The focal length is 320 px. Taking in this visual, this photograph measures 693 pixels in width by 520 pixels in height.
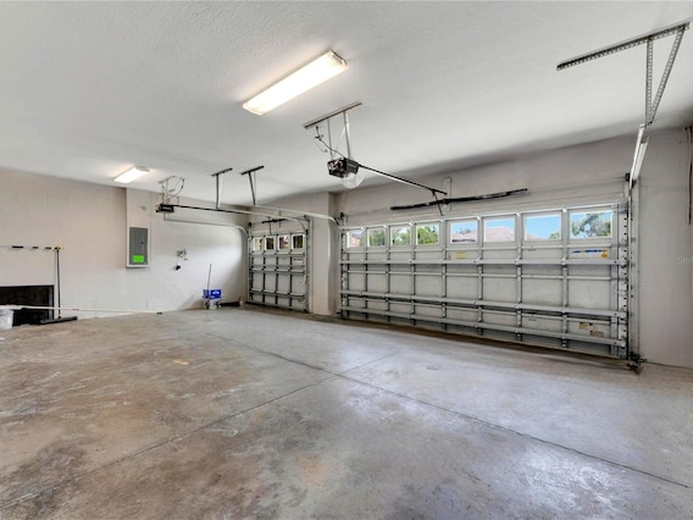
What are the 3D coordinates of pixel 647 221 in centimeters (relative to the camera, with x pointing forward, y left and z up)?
(428, -378, 48)

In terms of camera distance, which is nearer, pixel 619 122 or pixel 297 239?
pixel 619 122

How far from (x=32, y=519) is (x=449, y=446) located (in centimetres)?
231

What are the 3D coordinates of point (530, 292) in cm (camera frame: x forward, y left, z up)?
(521, -286, -51)

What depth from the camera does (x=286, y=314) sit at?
7.99 meters

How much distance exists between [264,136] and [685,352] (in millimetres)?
5698

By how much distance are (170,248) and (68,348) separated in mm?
4064

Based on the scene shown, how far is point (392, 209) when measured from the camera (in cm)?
675

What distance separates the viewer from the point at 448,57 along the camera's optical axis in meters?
2.60

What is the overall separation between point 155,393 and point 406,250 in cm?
496

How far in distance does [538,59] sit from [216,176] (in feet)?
17.1

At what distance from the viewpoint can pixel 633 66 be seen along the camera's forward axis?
2758 millimetres

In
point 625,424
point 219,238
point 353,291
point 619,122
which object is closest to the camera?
point 625,424

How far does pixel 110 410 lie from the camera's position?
2.56 metres

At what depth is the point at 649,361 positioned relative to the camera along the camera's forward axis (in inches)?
166

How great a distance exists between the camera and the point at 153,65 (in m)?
2.59

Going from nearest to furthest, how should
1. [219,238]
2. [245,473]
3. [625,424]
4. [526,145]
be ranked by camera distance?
[245,473], [625,424], [526,145], [219,238]

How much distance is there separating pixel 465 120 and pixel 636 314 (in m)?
3.34

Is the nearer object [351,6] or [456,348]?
[351,6]

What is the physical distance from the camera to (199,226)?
8.64 metres

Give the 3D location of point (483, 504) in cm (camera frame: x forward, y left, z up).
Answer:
(170, -70, -126)

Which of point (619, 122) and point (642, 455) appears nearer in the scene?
point (642, 455)

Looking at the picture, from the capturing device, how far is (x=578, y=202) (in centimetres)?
478
